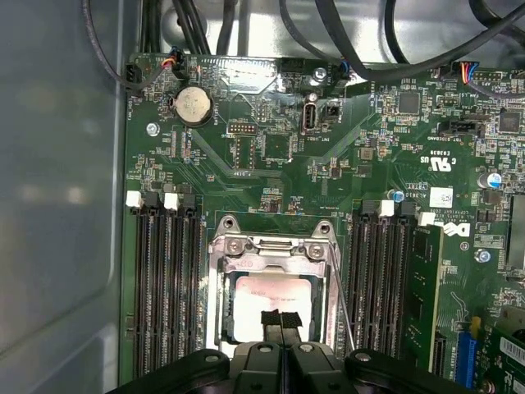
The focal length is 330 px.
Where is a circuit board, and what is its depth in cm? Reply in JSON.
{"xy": [408, 164], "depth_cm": 18.9}
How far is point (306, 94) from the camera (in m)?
0.188
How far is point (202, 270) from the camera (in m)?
0.193
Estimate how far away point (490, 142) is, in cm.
18.7
